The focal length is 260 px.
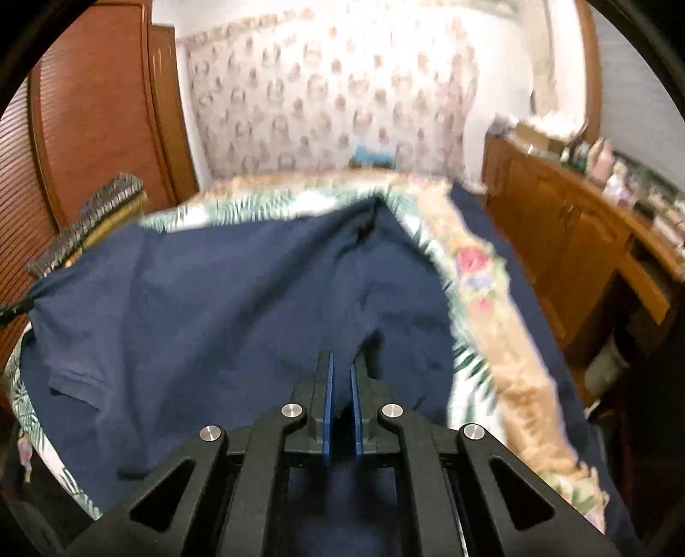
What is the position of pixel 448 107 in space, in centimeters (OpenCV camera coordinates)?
(71.6, -125.1, 138.2)

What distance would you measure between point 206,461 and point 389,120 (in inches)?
76.57

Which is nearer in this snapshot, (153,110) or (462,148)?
(153,110)

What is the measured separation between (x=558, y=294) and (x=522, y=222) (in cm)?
54.7

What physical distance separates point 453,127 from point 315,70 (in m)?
1.04

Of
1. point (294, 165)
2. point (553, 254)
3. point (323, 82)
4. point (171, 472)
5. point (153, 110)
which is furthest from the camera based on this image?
point (294, 165)

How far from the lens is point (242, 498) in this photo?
0.04m

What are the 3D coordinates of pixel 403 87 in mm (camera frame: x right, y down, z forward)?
(406, -1367, 1356)

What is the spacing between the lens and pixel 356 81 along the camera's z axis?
1373 mm

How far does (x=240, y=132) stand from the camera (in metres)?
1.66

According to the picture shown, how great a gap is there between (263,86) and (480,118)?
1.56 metres

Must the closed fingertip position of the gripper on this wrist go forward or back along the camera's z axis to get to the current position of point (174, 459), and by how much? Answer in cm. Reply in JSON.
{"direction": "back", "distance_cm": 7.8}

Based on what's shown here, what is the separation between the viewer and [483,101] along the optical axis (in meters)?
1.28

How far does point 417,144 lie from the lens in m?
1.60

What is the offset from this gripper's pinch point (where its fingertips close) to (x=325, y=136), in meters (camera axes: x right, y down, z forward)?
(-0.125, -1.133, 1.530)

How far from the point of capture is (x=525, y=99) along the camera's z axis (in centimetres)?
116.5

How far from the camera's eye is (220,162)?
1.81 metres

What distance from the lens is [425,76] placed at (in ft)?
4.18

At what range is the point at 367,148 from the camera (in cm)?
168.3

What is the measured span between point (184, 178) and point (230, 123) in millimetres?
776

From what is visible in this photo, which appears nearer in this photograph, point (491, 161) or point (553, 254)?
point (553, 254)

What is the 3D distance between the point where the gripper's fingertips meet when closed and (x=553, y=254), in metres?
1.36

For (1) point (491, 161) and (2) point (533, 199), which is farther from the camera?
(1) point (491, 161)

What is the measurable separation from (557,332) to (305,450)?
1316 millimetres

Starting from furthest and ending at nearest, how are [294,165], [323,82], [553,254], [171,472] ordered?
[294,165] > [323,82] > [553,254] > [171,472]

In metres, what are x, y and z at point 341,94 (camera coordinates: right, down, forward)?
(-0.011, -1.340, 1.446)

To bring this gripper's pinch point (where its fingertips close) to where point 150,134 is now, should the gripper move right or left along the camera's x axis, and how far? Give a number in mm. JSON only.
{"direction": "left", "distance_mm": 883}
